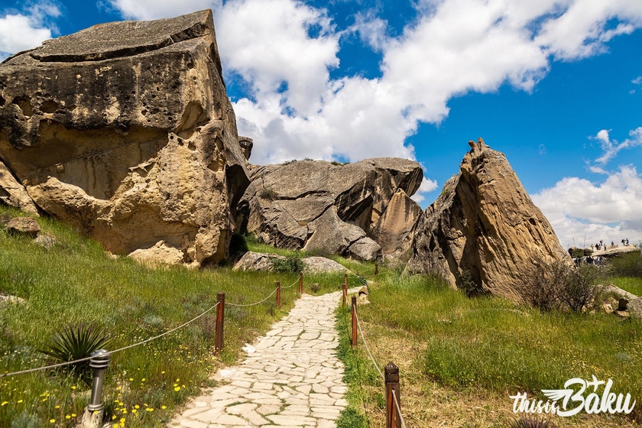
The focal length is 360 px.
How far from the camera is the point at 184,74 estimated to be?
1312cm

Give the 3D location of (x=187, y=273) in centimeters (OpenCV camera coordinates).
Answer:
(-452, 201, 1225)

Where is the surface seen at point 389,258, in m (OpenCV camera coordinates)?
(5.59, 3.66, 29.55)

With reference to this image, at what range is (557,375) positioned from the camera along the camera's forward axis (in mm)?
4609

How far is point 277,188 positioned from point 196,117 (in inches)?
634

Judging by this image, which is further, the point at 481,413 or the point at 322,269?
the point at 322,269

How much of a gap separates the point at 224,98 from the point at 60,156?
6734mm

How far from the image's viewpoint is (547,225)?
31.2 ft

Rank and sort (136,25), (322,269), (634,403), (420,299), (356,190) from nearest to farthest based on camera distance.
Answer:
(634,403), (420,299), (136,25), (322,269), (356,190)

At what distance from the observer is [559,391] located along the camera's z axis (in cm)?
436

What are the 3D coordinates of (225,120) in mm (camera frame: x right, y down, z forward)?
(-4169, -4070, 15703)

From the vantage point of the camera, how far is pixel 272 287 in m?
13.1

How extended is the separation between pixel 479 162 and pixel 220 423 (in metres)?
9.61

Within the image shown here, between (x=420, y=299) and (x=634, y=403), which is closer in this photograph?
(x=634, y=403)

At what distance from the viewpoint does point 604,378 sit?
4.59 m

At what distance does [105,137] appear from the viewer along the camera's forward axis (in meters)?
13.3

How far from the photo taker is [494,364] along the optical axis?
5000 millimetres

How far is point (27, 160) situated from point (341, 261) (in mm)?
16441

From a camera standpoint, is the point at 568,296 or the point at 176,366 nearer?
the point at 176,366

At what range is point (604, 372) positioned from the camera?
15.5 ft

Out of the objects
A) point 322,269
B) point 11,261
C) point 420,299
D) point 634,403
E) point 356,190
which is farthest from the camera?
point 356,190

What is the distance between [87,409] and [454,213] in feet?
37.3

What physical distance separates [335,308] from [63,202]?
10.5 meters
